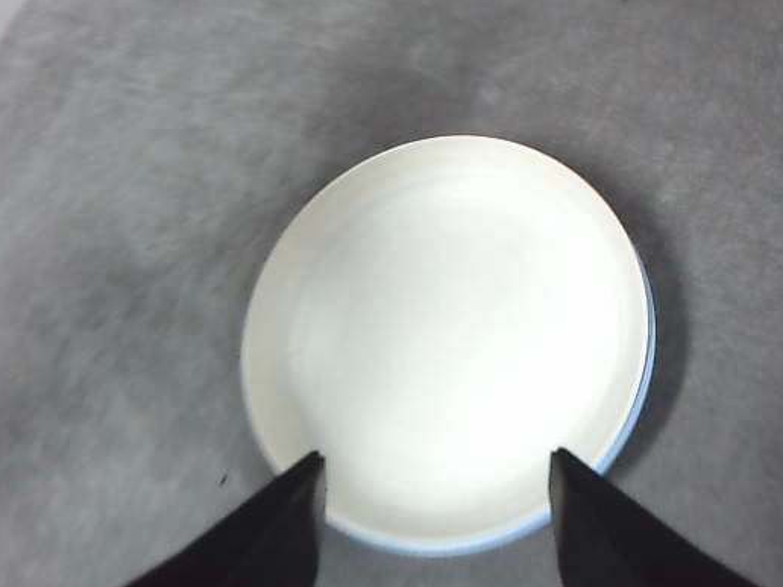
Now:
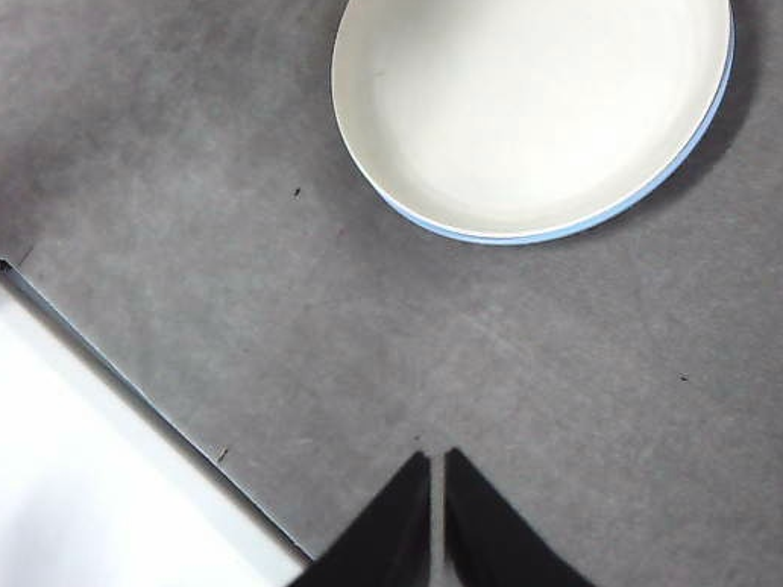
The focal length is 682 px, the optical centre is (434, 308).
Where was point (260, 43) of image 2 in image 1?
[179, 315]
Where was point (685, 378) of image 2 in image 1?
out of view
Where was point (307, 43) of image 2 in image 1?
[226, 312]
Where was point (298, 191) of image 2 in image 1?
[224, 480]
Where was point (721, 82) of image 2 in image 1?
[643, 354]
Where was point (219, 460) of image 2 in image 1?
out of view
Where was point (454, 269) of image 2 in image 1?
[396, 566]
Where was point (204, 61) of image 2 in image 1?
[124, 338]
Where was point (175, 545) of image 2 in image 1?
out of view
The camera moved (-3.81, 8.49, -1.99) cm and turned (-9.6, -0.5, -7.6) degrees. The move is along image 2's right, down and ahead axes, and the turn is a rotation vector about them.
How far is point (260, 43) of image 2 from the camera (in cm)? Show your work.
Match in image 1: (179, 315)
Lens distortion: small
Corrected for the turn = (179, 315) rotated by (9.6, 0.5, 7.6) degrees = (191, 166)
Disparity in y = 166 - 43 = 123 px
Pixels from centre = 166 - 308 = -142 px
Depth = (focal length * move down - pixels from centre * move ahead) / disparity = (682 * 8.49 - (-142) * (-1.99)) / 123 = (5790.18 - 282.58) / 123 = 5507.6 / 123 = 44.8 cm
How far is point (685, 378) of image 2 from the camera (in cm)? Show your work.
Match in image 1: out of view, so can't triangulate
Estimated depth ≈ 30.9 cm
